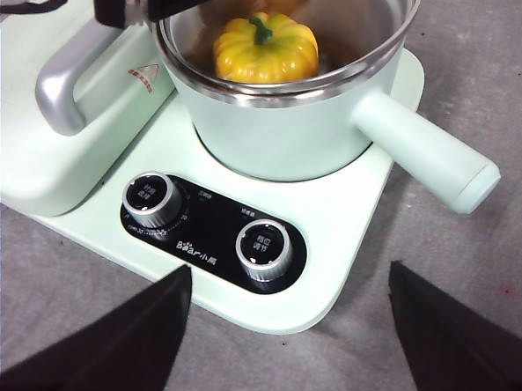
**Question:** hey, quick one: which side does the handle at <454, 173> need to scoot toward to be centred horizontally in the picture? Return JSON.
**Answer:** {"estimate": "left"}

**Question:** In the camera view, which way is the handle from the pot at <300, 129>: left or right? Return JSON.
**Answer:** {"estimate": "right"}

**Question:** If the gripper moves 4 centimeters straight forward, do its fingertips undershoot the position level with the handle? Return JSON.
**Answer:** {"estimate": true}

